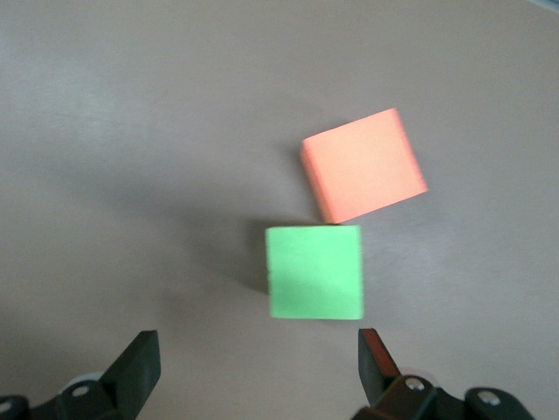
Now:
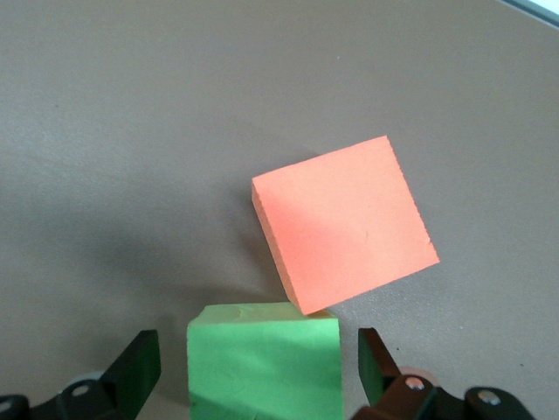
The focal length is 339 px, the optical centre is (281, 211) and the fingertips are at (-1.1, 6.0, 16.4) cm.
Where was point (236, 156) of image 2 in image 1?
[289, 123]
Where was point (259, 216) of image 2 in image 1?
[305, 165]
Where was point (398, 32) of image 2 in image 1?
[413, 20]
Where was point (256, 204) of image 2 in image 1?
[304, 157]
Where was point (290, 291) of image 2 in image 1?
[326, 213]
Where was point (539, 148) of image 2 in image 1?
[525, 109]
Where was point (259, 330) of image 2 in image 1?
[309, 231]
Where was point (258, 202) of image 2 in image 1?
[305, 155]
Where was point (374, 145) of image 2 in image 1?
[386, 115]
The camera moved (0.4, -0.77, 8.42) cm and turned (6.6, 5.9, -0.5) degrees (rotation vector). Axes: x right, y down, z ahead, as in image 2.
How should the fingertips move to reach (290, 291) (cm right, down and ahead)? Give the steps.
Match in image 1: (326, 213)
Lens distortion: small
Corrected for the turn = (326, 213) rotated by (-6.6, -5.9, 0.5) degrees = (291, 252)
Parallax in y = 252 - 291 = -39 px
Pixels from centre = 252 - 211 = 41 px
Depth = (focal length * move down - pixels from centre * move ahead) / parallax = (339 * (-0.77) - 41 * 8.42) / (-39) = (-261.03 - 345.22) / (-39) = -606.25 / (-39) = 15.5 cm
Right of the camera = (x - centre x) * depth / focal length = (290 - 281) * 15.5 / 339 = 0.4 cm
Down from the camera = (y - centre y) * depth / focal length = (291 - 211) * 15.5 / 339 = 3.7 cm
From the fingertips = (right, down, depth) - fingertips = (0.4, 3.7, 15.5) - (-1.1, 6.0, 16.4) = (1.5, -2.3, -0.9) cm
Between the fingers? no
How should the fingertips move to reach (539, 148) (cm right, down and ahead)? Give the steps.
Match in image 1: (525, 109)
Lens distortion: small
Corrected for the turn = (525, 109) rotated by (-6.6, -5.9, 0.5) degrees = (471, 157)
Parallax in x = 471 - 539 = -68 px
Pixels from centre = 471 - 281 = 190 px
Depth = (focal length * move right - pixels from centre * move ahead) / parallax = (339 * 0.4 - 190 * 8.42) / (-68) = (135.6 - 1599.8) / (-68) = -1464.2 / (-68) = 21.5 cm
Right of the camera ≈ 16.6 cm
Down from the camera ≈ -4.0 cm
From the fingertips = (right, down, depth) - fingertips = (16.6, -4.0, 21.5) - (-1.1, 6.0, 16.4) = (17.7, -10.0, 5.1) cm
Between the fingers? no
